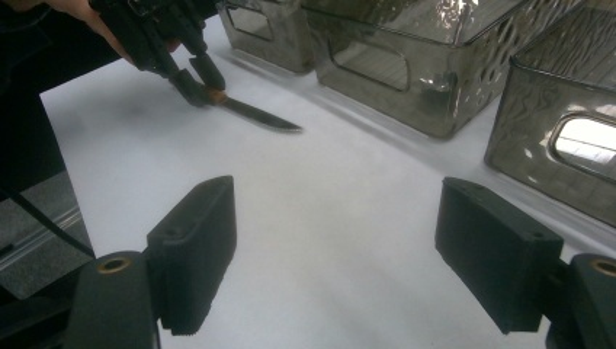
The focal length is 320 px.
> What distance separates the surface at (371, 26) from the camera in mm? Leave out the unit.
220
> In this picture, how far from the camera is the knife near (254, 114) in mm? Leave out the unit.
305
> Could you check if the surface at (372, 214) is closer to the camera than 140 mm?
no
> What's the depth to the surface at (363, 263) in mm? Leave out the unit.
185
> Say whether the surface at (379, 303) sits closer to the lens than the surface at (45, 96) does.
yes
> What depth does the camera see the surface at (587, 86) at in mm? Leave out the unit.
140
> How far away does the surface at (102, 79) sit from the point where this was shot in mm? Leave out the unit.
425
